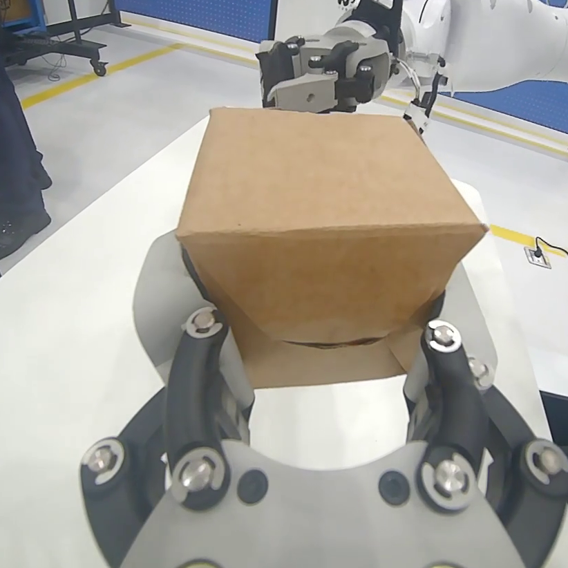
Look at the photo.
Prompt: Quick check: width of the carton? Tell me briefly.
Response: The carton has a width of 75 millimeters.

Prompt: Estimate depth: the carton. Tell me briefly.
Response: The camera depth at the carton is 84 millimeters.

